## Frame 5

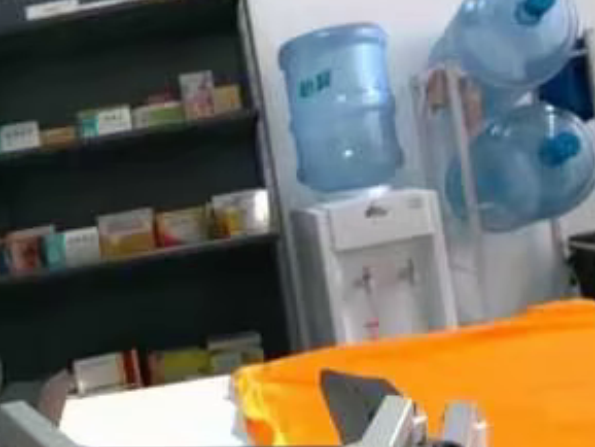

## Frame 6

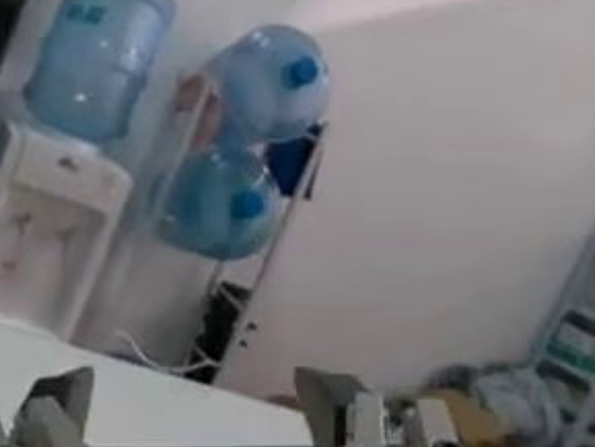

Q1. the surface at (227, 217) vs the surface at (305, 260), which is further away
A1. the surface at (305, 260)

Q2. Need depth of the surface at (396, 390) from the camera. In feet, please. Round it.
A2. About 8 feet.

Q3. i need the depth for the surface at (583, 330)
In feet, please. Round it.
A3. Roughly 9 feet.

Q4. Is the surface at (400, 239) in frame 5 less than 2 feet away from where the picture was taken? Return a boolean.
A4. False

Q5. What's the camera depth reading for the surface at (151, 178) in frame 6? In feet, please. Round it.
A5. Roughly 6 feet from the viewpoint.

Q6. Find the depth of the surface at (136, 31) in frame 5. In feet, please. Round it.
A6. It's roughly 6 feet from the lens.

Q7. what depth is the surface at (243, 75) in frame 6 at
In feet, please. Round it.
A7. The surface at (243, 75) in frame 6 sits about 5 feet away.

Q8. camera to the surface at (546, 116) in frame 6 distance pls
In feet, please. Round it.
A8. Approximately 8 feet.

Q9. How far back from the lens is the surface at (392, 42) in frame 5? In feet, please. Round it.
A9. Maybe 7 feet.

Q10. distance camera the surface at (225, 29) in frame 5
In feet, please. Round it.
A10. Roughly 6 feet.

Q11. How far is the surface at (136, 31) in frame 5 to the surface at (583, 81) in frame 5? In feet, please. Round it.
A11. ~4 feet

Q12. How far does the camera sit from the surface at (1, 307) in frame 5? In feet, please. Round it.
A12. About 6 feet from the camera.

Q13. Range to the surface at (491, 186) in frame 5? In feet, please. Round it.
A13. The surface at (491, 186) in frame 5 sits about 6 feet away.

